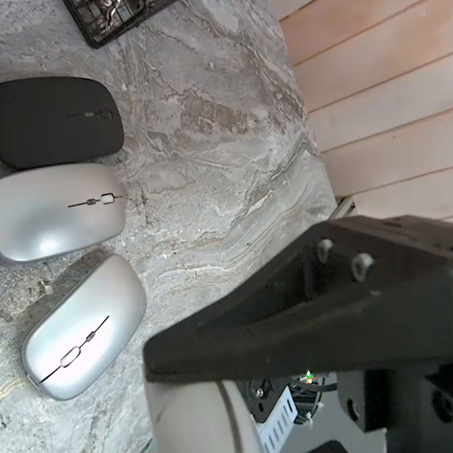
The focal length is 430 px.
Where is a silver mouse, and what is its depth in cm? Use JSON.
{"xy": [76, 342], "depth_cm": 29.4}
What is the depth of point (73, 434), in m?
0.309
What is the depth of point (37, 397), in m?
0.293
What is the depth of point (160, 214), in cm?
39.5
